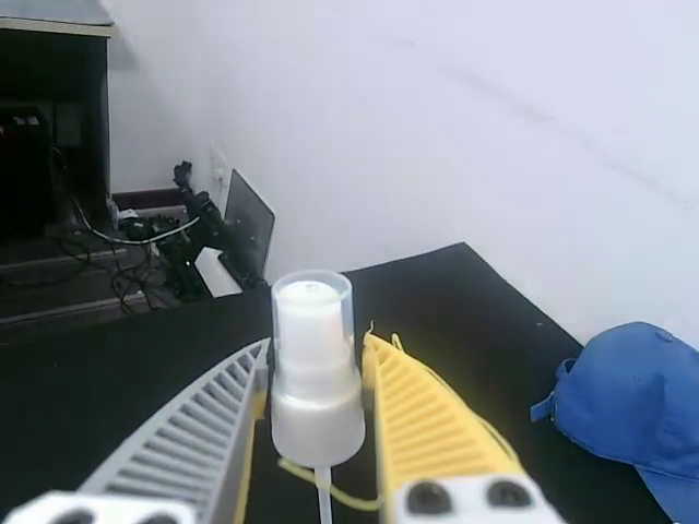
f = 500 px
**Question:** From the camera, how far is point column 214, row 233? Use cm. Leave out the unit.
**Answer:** 183.9

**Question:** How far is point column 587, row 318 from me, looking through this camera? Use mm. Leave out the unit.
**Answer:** 674

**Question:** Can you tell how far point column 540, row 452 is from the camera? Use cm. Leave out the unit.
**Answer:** 51.9

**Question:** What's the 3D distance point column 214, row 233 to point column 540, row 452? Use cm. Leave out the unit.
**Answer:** 150.5

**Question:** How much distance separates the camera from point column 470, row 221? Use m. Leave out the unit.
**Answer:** 0.826

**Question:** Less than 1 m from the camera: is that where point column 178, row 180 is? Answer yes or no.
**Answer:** no

